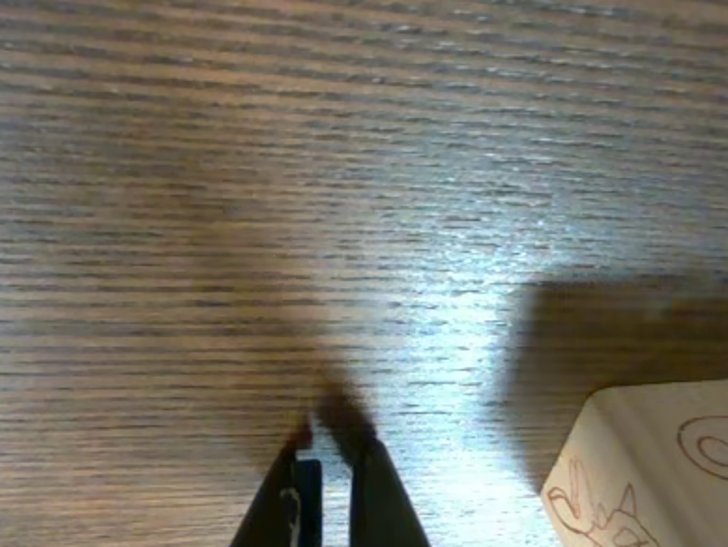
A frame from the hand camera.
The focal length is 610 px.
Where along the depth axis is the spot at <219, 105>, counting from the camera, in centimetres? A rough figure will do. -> I'd estimate 6 centimetres.
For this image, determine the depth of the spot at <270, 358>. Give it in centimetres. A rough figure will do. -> The spot at <270, 358> sits about 8 centimetres away.
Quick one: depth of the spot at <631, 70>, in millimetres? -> I'd say 67 millimetres.
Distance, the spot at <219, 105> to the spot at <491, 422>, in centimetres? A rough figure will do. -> roughly 7 centimetres
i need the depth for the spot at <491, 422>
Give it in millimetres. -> The depth is 99 millimetres.
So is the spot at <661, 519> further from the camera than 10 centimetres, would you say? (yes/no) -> No.
